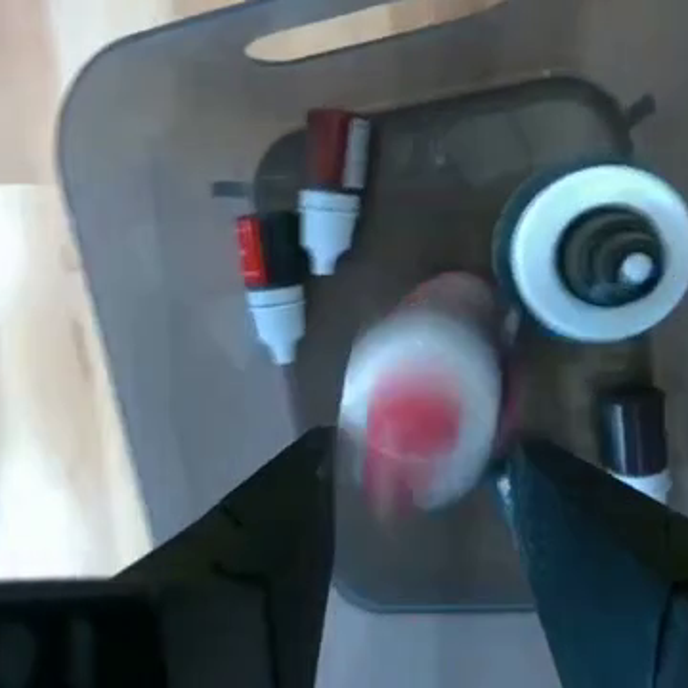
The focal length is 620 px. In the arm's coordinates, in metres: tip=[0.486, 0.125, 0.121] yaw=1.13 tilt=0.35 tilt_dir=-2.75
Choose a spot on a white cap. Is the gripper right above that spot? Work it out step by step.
White cap: at (325, 207)
Spot straight below the gripper: (429, 459)
Offset right in the picture ≈ -0.045 m
Offset up in the picture ≈ 0.053 m
Picture right, in the arm's axes = (cos(yaw), sin(yaw)) = (cos(1.13), sin(1.13)) = (0.427, 0.904)
Picture up, in the arm's axes = (-sin(yaw), cos(yaw)) = (-0.904, 0.427)
Move = offset right · picture right + offset up · picture up = -0.045 · (0.427, 0.904) + 0.053 · (-0.904, 0.427) = (-0.067, -0.018) m
Goal = tip + move = (0.486, 0.125) + (-0.067, -0.018) = (0.419, 0.107) m
Distance to move = √((-0.067)² + (-0.018)²) = 0.069 m
Lined up (within 0.02 m)? 0.069 ≥ 0.02, so no
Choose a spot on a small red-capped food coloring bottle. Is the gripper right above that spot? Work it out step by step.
Small red-capped food coloring bottle: at (339, 130)
Spot straight below the gripper: (429, 459)
Offset right in the picture ≈ -0.041 m
Offset up in the picture ≈ 0.075 m
Picture right, in the arm's axes = (cos(yaw), sin(yaw)) = (cos(1.13), sin(1.13)) = (0.427, 0.904)
Picture up, in the arm's axes = (-sin(yaw), cos(yaw)) = (-0.904, 0.427)
Move = offset right · picture right + offset up · picture up = -0.041 · (0.427, 0.904) + 0.075 · (-0.904, 0.427) = (-0.085, -0.005) m
Goal = tip + move = (0.486, 0.125) + (-0.085, -0.005) = (0.401, 0.120) m
Distance to move = √((-0.085)² + (-0.005)²) = 0.085 m
Lined up (within 0.02 m)? 0.085 ≥ 0.02, so no
